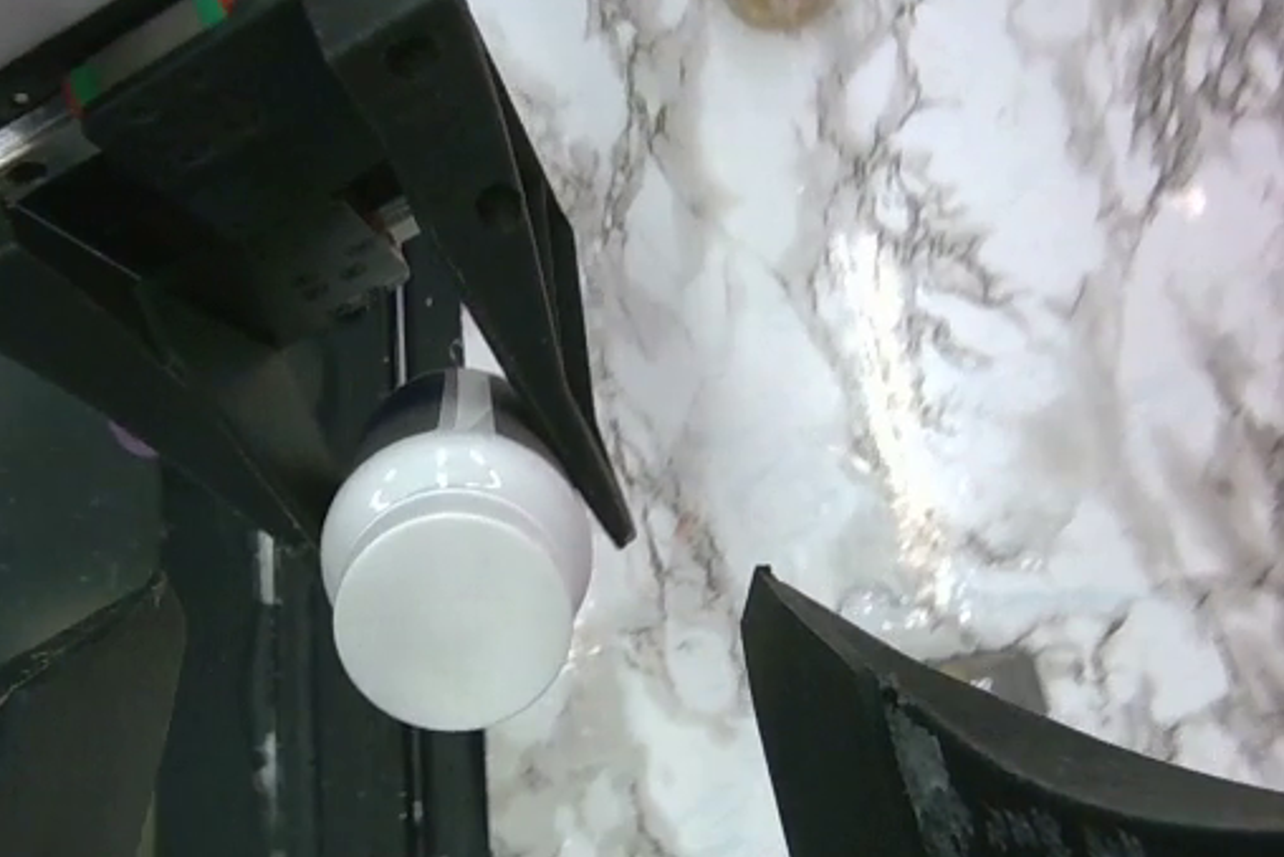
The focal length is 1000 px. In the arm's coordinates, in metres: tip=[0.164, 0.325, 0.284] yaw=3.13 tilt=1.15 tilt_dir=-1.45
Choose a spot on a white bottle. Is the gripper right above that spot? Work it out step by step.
White bottle: pixel (458, 532)
Where the gripper would land: (477, 610)
Error right in the image ~ -0.001 m
Error up in the image ~ 0.011 m
Image right, in the arm's axes = (cos(yaw), sin(yaw)) = (cos(3.13), sin(3.13)) = (-1.000, 0.012)
Image up, in the arm's axes = (-sin(yaw), cos(yaw)) = (-0.012, -1.000)
Move = error right * image right + error up * image up = -0.001 * (-1.000, 0.012) + 0.011 * (-0.012, -1.000) = (0.001, -0.011) m
New position = tip + move = (0.164, 0.325) + (0.001, -0.011) = (0.165, 0.314) m
Length of the move = sqrt(0.001**2 + (-0.011)**2) = 0.011 m
Lined up (within 0.02 m)? 0.011 < 0.02, so yes
